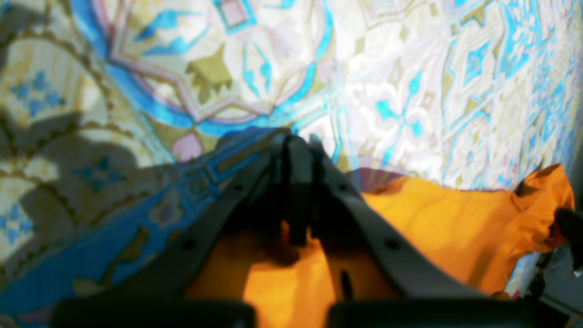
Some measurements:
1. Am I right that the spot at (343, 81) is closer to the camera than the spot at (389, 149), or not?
Yes.
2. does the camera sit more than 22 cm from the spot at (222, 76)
No.
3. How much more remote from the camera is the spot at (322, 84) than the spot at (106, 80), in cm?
3.9 cm.
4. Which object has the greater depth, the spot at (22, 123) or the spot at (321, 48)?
The spot at (321, 48).
